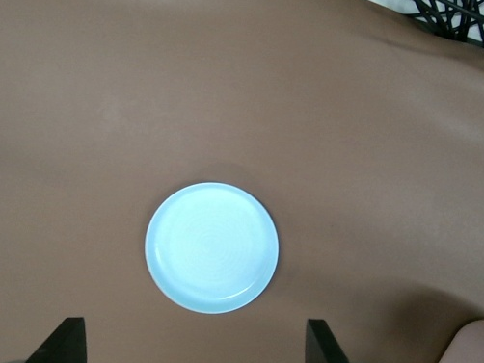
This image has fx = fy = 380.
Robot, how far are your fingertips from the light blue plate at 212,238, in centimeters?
36.8 cm.
